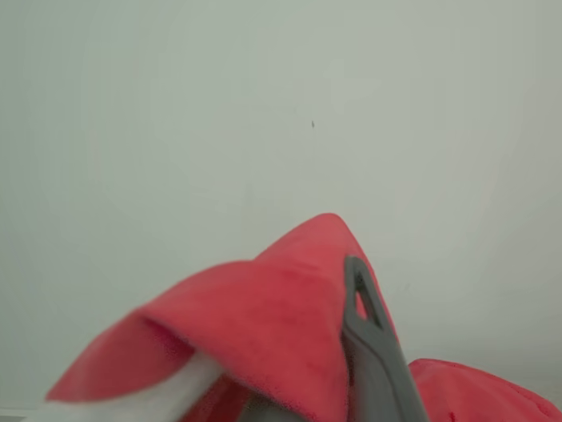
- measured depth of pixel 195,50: 53 centimeters
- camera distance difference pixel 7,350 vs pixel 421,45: 16 centimeters
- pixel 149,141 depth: 57 centimeters
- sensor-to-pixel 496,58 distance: 50 centimeters
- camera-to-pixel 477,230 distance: 56 centimeters
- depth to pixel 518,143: 53 centimeters
